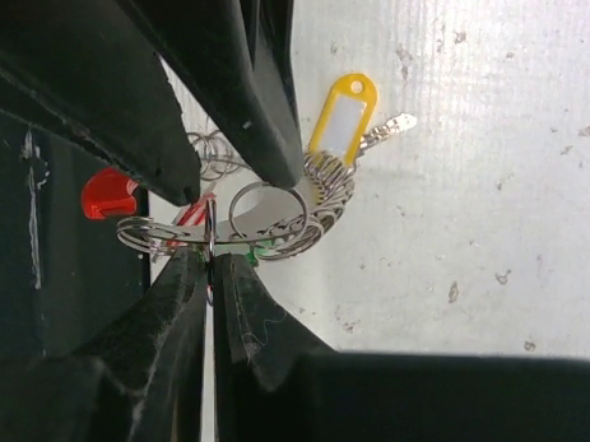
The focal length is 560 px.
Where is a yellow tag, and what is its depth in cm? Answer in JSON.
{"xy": [353, 92], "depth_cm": 26.5}
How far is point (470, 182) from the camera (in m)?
0.261
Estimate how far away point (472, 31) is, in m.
0.250
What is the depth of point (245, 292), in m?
0.108
